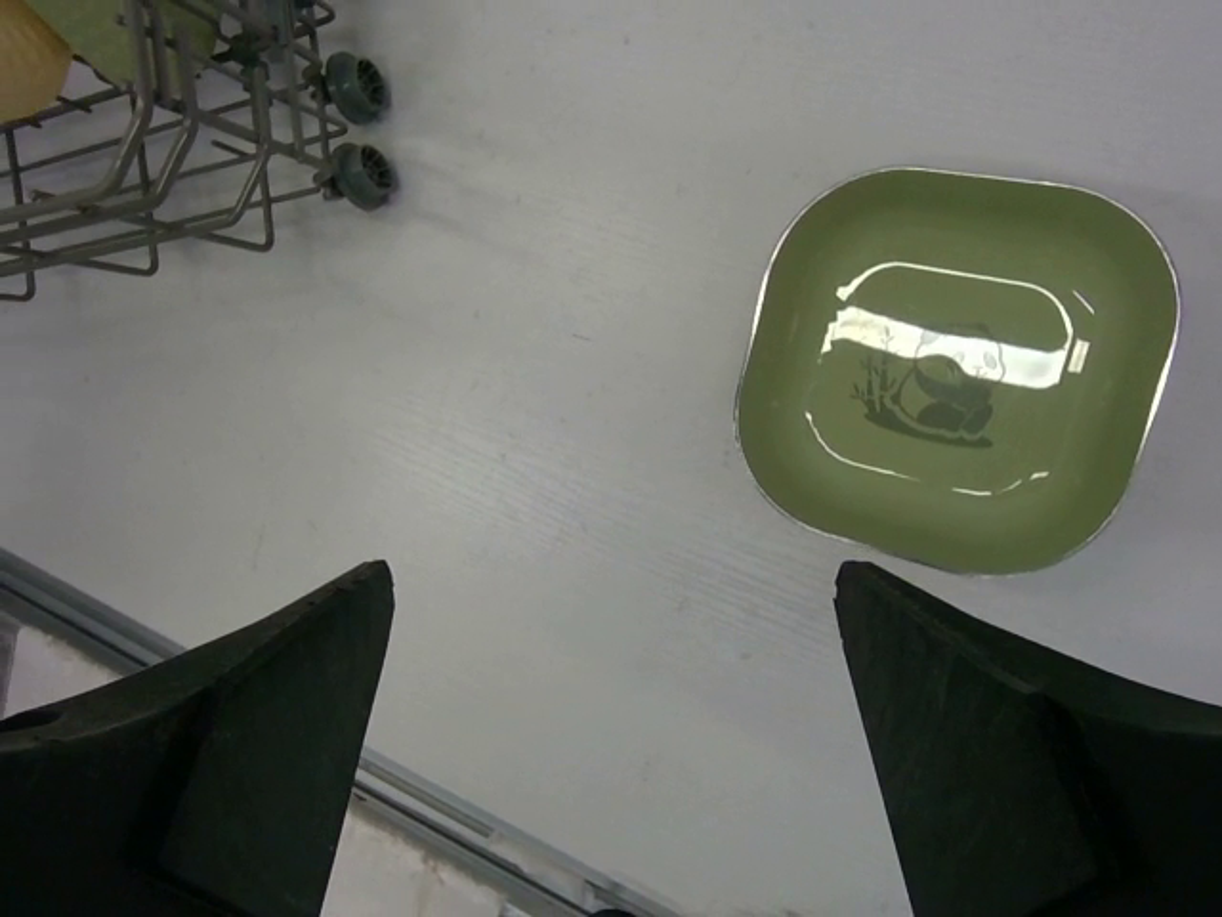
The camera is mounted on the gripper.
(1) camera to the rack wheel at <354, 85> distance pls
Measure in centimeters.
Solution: about 38.9 cm
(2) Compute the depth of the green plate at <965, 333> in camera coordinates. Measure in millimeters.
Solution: about 306 mm
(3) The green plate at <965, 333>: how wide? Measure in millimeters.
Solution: about 147 mm
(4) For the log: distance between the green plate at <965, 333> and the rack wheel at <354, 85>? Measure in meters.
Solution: about 0.326 m
